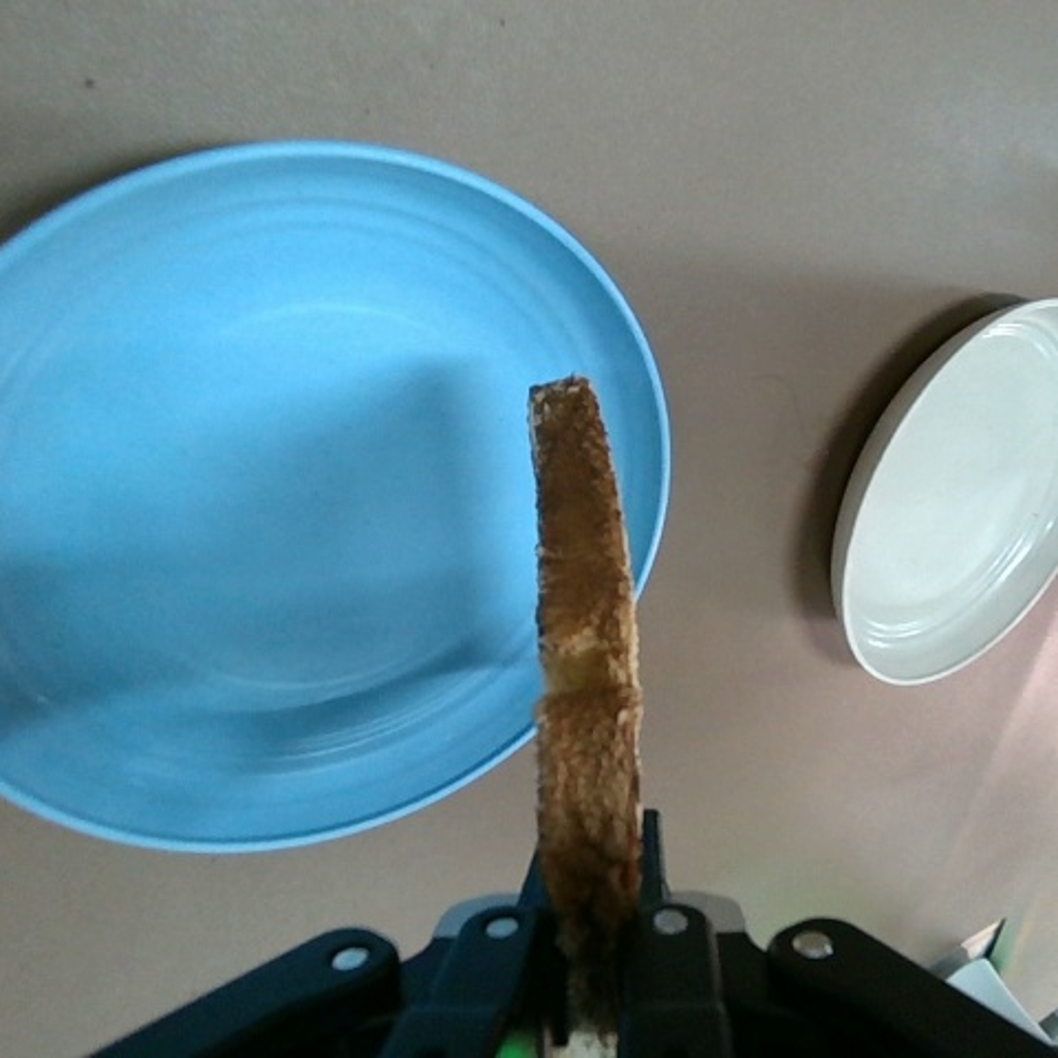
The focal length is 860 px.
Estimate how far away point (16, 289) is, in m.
0.168
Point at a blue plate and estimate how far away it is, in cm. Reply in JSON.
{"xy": [243, 479], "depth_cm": 22.0}
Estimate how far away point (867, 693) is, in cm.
47.1
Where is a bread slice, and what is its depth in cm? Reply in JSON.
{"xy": [591, 706], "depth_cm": 12.6}
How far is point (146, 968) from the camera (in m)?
0.276
